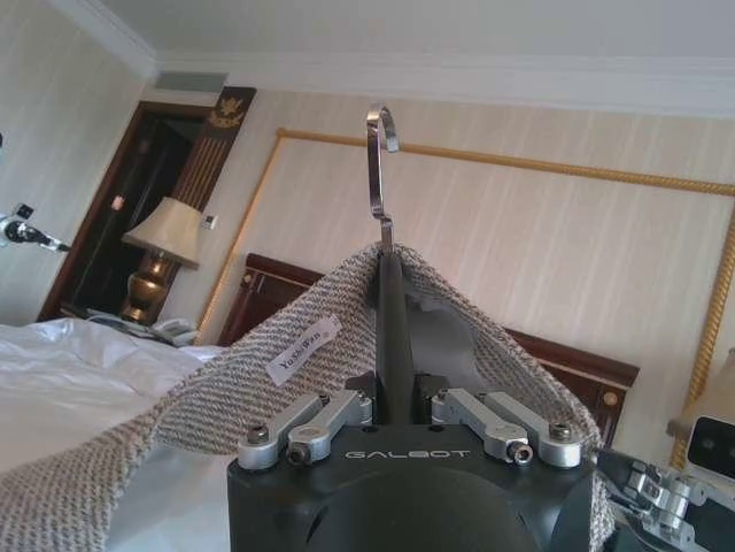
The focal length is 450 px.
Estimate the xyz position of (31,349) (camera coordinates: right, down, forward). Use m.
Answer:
(-0.973, 0.191, 1.293)

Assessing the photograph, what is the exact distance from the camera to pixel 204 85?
3.28m

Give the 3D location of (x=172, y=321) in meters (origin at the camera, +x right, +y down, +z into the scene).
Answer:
(-1.069, 0.211, 2.453)

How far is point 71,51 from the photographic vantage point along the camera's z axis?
10.167 ft

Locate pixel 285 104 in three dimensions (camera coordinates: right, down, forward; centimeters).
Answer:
(-53.6, -113.6, 287.6)

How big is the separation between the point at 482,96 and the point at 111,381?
2.09 meters

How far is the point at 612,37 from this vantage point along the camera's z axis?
1.97 m

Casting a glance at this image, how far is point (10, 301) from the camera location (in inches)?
124.17

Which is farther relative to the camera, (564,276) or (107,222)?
(107,222)

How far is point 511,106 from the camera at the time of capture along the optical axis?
7.342 ft

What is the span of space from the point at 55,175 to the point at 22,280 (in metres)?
0.78

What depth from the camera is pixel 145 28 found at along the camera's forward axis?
10.737ft

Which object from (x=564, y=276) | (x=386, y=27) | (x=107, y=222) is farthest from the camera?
(x=107, y=222)

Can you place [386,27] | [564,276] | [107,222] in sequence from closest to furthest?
1. [564,276]
2. [386,27]
3. [107,222]

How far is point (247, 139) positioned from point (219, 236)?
66.8 centimetres

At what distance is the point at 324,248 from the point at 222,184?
3.124 ft

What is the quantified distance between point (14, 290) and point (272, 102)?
7.349 ft

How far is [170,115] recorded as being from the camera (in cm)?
337.5

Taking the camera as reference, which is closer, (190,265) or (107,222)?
(190,265)

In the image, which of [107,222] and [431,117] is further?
[107,222]

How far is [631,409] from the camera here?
1.68 meters

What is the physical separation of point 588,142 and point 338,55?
157.9cm

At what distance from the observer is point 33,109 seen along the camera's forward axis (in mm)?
3001
